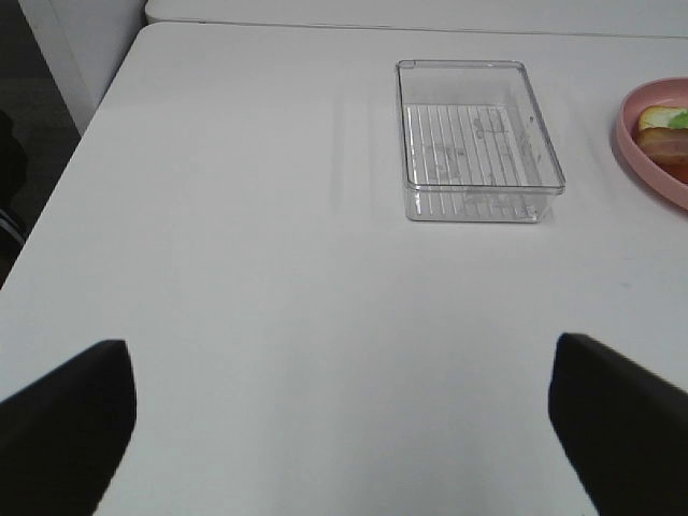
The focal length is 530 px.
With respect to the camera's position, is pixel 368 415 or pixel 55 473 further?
pixel 368 415

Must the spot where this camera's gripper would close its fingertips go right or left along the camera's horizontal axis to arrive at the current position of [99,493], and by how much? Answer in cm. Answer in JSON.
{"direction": "left", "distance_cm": 4.7}

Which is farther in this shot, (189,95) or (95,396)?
(189,95)

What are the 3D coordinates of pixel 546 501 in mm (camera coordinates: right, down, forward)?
(126, 165, 330)

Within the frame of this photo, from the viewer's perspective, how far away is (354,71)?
2.067 feet

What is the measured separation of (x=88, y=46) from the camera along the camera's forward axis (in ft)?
1.863

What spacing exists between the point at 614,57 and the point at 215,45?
0.491 metres

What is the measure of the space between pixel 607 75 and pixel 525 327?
0.383m

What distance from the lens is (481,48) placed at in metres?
0.666

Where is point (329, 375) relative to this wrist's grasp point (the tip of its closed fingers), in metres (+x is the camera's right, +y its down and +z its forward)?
(-0.009, 0.070, 0.259)

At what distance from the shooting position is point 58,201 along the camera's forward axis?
483 millimetres

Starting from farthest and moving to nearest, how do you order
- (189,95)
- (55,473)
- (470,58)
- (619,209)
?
1. (470,58)
2. (189,95)
3. (619,209)
4. (55,473)

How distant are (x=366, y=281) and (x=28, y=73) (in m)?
1.909

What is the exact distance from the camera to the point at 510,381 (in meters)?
0.381

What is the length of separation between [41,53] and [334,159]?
33.6 centimetres

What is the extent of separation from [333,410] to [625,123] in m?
0.417

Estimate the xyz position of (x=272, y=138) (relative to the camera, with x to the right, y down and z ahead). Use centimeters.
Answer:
(-7.2, -9.9, 54.8)

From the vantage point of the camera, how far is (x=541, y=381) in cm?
38.1

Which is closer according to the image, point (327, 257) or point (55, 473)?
point (55, 473)

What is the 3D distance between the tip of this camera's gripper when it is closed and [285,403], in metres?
0.262

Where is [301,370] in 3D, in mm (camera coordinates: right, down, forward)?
(-29, 98, 382)

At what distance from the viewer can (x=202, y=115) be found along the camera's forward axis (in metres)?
0.568

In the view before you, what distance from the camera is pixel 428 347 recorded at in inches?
15.61

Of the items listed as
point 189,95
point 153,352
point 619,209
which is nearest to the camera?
point 153,352

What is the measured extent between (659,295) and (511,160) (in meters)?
0.182

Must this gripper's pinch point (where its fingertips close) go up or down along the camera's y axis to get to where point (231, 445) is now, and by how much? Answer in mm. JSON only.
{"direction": "down", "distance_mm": 106}

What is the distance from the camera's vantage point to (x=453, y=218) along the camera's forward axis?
47.8cm
